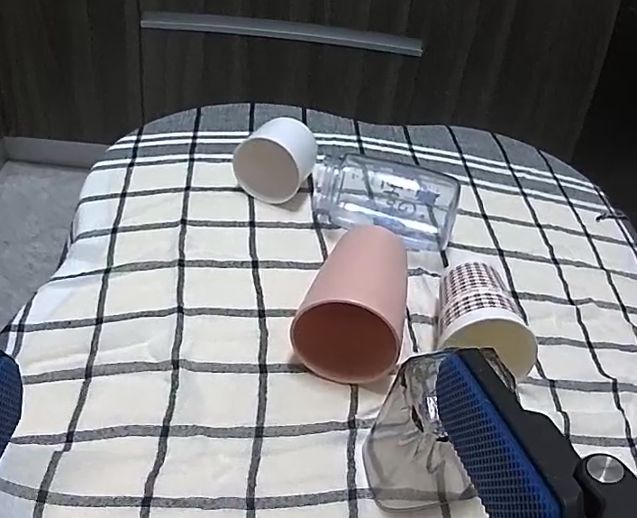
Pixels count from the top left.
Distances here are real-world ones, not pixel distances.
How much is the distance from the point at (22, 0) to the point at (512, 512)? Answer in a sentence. It's about 1256 mm.
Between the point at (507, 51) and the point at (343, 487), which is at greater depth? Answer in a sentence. My answer is the point at (507, 51).
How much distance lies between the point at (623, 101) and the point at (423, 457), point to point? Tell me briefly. Roughly 953 mm.
